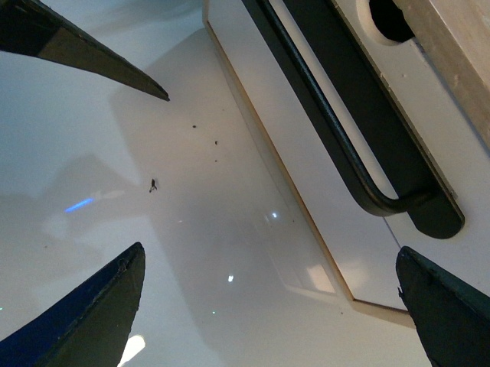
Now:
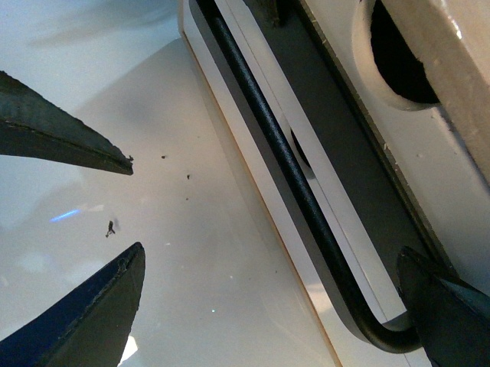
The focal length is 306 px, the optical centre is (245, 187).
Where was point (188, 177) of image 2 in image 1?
[216, 142]
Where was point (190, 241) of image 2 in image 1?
[219, 197]
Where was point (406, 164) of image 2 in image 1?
[395, 84]
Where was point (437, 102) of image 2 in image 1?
[413, 36]
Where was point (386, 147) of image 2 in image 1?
[381, 75]
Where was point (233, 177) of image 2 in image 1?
[254, 143]
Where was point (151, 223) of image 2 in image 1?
[186, 182]
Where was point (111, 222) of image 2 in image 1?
[153, 179]
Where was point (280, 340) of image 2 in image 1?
[299, 279]
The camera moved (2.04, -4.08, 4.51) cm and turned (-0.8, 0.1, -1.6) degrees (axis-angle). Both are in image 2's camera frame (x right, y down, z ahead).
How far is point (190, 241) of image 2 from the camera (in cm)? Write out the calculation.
In image 1: (219, 197)
Lens distortion: small
Corrected for the turn = (219, 197) rotated by (0.8, -0.1, 1.6) degrees = (218, 192)
Shift in y = 192 - 241 = -49 px
Pixels from centre = 192 - 187 = 5 px
Depth = (focal length * move down - pixels from centre * move ahead) / shift = (306 * (-4.08) - 5 * 4.51) / (-49) = (-1248.48 - 22.55) / (-49) = -1271.03 / (-49) = 25.9 cm
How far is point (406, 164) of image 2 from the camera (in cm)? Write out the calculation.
In image 1: (395, 84)
Lens distortion: small
Corrected for the turn = (395, 84) rotated by (0.8, -0.1, 1.6) degrees = (398, 84)
Shift in y = 84 - 164 = -80 px
Pixels from centre = 84 - 187 = -103 px
Depth = (focal length * move down - pixels from centre * move ahead) / shift = (306 * (-4.08) - (-103) * 4.51) / (-80) = (-1248.48 - (-464.53)) / (-80) = -783.95 / (-80) = 9.8 cm
